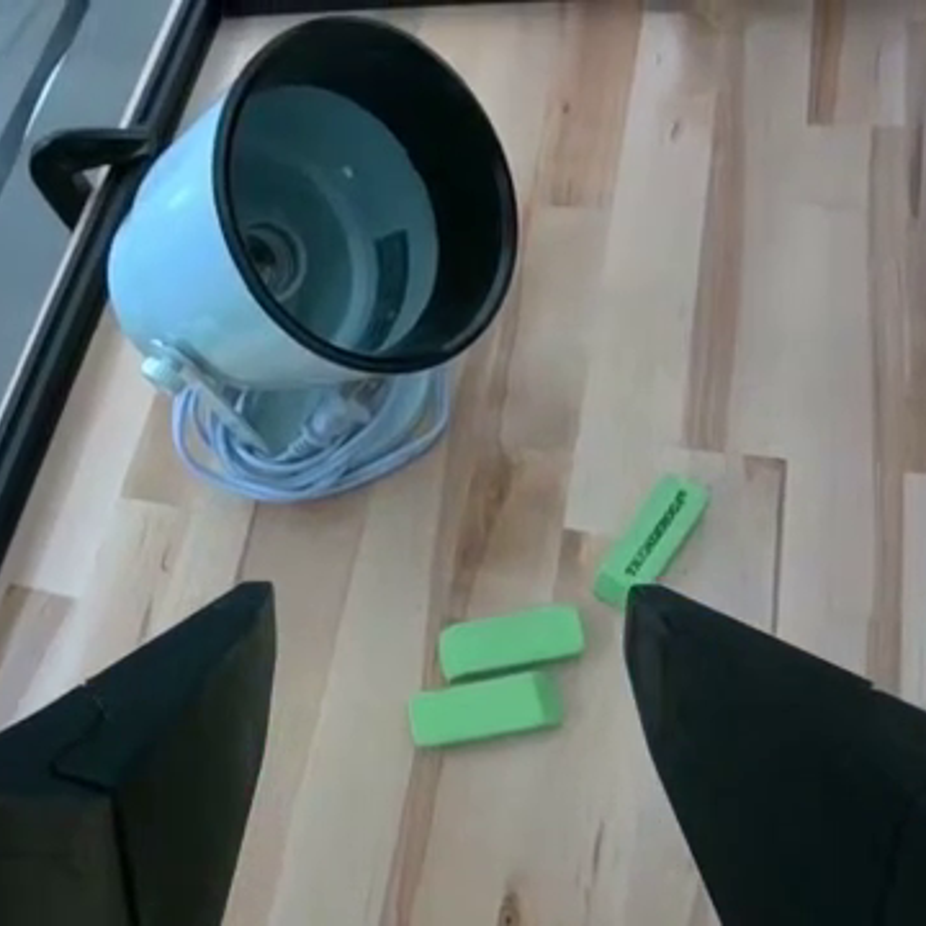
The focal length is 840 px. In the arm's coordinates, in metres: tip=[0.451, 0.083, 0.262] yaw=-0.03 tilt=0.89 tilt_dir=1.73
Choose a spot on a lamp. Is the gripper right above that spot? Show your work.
Lamp: pixel (320, 245)
Spot straight below the gripper: (547, 836)
Gap right in the picture ≈ -0.068 m
Gap up in the picture ≈ 0.221 m
Picture right, in the arm's axes = (cos(yaw), sin(yaw)) = (cos(-0.03), sin(-0.03)) = (1.000, -0.030)
Picture up, in the arm's axes = (-sin(yaw), cos(yaw)) = (0.030, 1.000)
Move = gap right × picture right + gap up × picture up = -0.068 × (1.000, -0.030) + 0.221 × (0.030, 1.000) = (-0.061, 0.223) m
Goal = tip + move = (0.451, 0.083) + (-0.061, 0.223) = (0.390, 0.306) m
Length of the move = √((-0.061)² + 0.223²) = 0.231 m
Lined up (within 0.02 m)? 0.231 ≥ 0.02, so no
